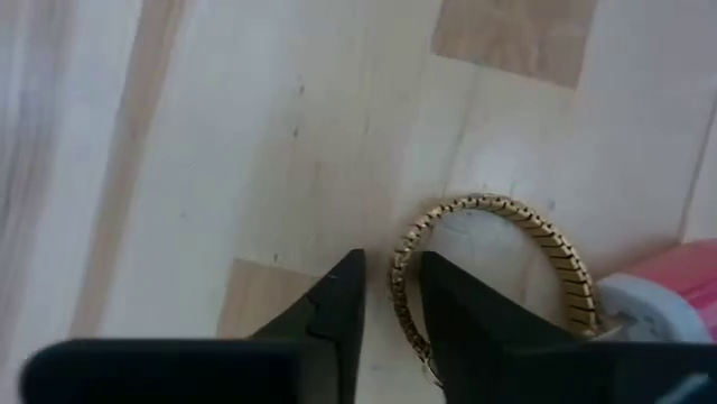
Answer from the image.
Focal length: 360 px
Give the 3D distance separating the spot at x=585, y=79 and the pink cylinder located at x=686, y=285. 0.062 m
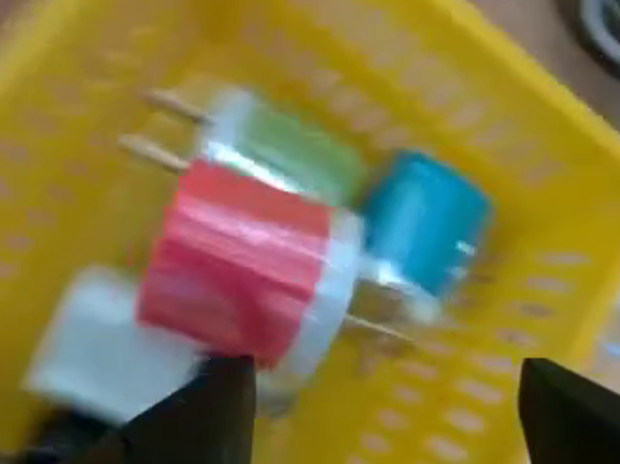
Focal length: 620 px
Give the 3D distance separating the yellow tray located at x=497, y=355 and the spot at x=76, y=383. 0.087 m
